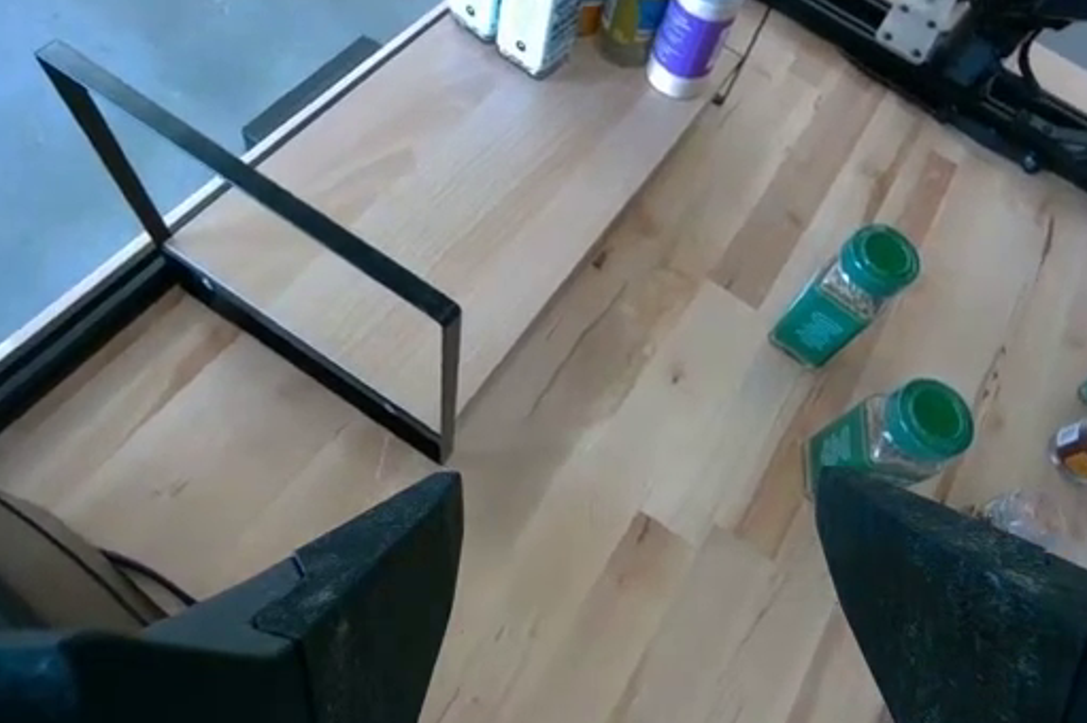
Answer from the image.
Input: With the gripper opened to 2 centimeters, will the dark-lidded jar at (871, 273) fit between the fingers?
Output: no
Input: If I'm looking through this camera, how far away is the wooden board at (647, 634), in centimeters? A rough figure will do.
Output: approximately 39 centimeters
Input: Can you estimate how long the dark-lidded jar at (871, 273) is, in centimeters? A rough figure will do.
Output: approximately 11 centimeters
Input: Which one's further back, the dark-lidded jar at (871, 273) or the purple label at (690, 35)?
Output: the purple label
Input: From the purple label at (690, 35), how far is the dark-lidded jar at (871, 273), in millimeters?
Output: approximately 210 millimeters
